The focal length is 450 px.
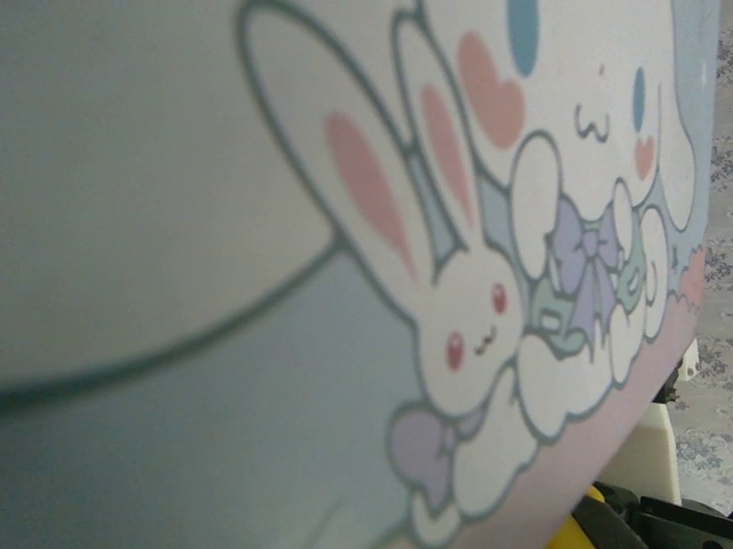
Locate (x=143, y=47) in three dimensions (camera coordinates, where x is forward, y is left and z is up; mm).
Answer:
(29, 15, 15)

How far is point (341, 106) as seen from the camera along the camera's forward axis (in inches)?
1.46

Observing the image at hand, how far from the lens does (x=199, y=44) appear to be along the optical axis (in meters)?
0.03

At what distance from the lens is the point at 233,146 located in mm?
32

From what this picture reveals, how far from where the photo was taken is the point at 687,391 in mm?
539

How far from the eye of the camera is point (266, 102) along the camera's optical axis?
0.03 meters

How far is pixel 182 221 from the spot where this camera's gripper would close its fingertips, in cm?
7.5

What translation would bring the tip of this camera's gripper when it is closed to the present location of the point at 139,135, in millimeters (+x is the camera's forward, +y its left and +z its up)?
(-64, 16, 44)

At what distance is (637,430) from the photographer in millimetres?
167

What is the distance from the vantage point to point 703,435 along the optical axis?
1.747 ft

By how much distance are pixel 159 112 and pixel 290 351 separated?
1.9cm

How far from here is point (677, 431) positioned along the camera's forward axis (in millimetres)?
547

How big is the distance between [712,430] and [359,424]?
65.9 cm

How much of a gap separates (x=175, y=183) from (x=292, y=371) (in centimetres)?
1.6

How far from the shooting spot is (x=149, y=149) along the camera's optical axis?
0.03 meters

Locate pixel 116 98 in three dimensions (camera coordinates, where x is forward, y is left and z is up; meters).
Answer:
(0.028, 0.016, 0.011)

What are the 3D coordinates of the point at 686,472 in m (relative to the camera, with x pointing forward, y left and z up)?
(0.544, -0.385, -0.243)

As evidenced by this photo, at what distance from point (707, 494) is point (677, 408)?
103 millimetres
